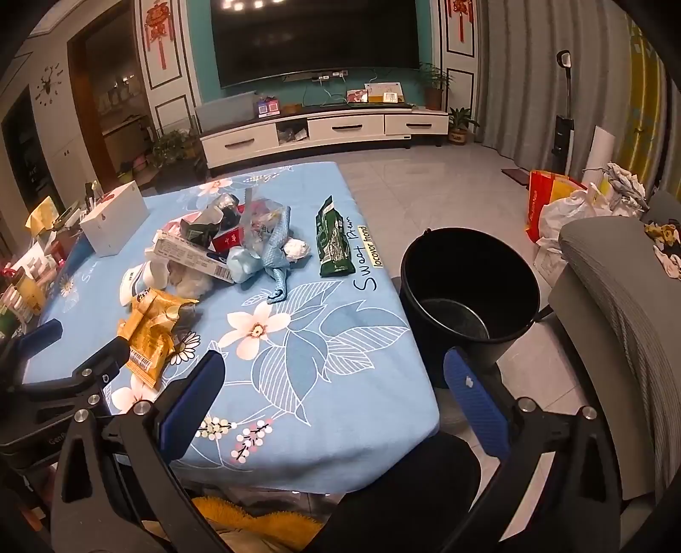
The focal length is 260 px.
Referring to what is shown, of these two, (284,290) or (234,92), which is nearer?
(284,290)

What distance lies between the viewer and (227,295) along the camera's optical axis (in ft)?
1.15

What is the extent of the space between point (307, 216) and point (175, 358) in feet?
1.09

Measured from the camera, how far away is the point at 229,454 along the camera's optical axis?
19.9 cm

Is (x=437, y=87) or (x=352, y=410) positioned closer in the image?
(x=352, y=410)

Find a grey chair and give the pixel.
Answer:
[617,319]

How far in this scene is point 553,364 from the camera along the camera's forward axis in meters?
0.60

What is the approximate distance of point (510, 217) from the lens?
1.19 meters

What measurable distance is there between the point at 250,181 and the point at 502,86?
248.9 centimetres

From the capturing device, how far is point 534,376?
0.59 m

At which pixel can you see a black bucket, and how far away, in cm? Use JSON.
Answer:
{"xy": [468, 289], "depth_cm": 43.8}

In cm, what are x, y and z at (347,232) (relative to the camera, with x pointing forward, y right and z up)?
(43.5, 1.6, 7.3)

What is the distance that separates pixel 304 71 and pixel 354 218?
193.3 centimetres

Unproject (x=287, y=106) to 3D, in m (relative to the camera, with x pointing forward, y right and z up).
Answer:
(1.671, -0.386, 1.295)

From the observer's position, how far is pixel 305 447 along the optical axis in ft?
0.68

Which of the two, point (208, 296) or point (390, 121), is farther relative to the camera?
point (390, 121)

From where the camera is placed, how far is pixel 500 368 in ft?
2.08

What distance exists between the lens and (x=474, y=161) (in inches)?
71.06

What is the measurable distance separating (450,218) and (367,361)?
1.14 meters
